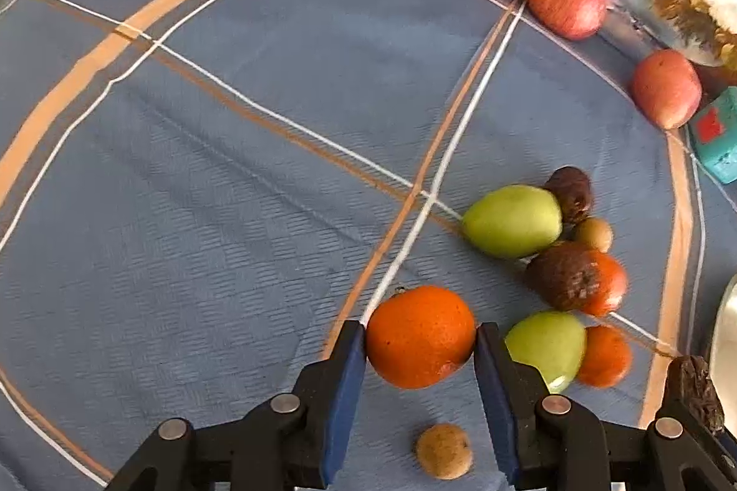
[request] gripper aperture needed for the orange?
[reply] about 0.034 metres
[request] Work out how far the orange is from the camera's viewpoint.
[reply] about 0.106 metres
